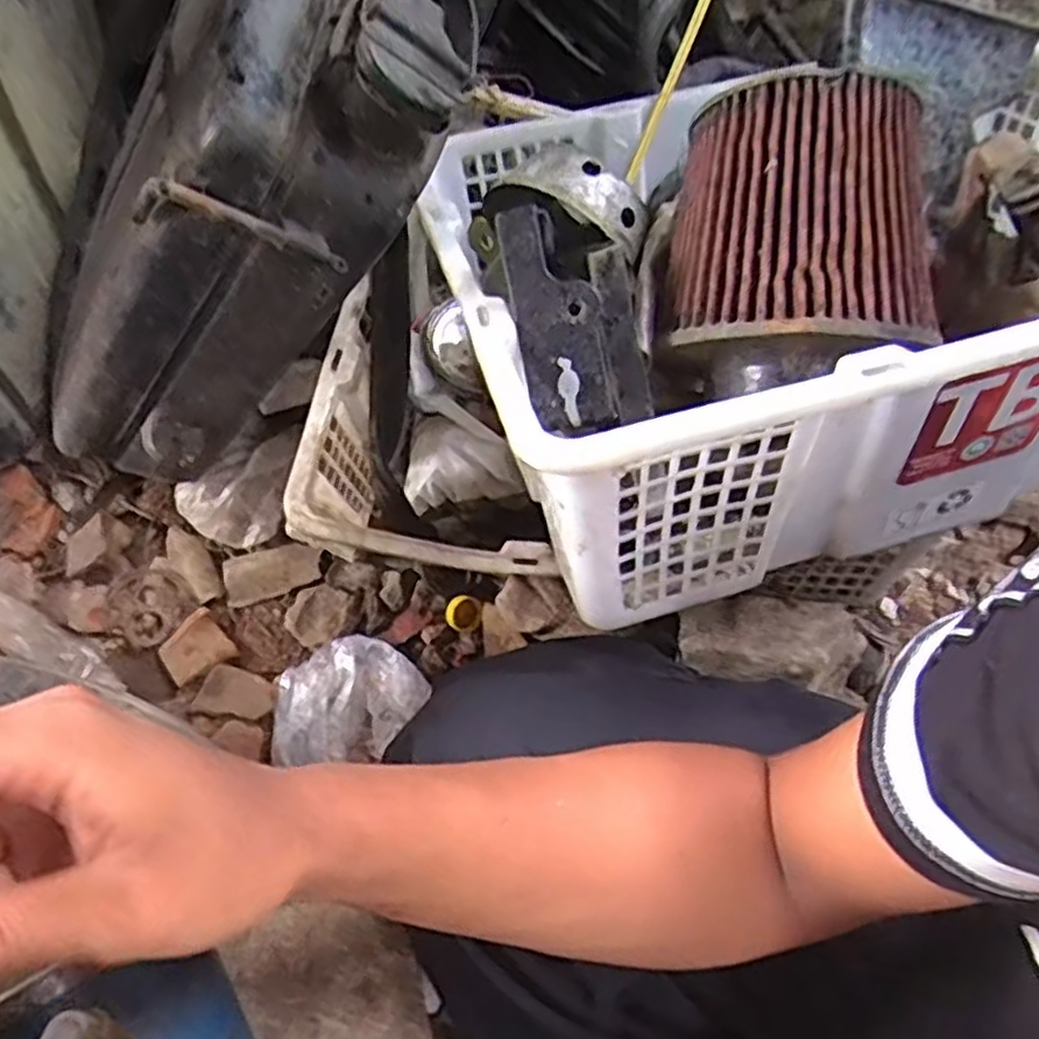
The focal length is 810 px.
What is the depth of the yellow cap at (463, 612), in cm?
69.5
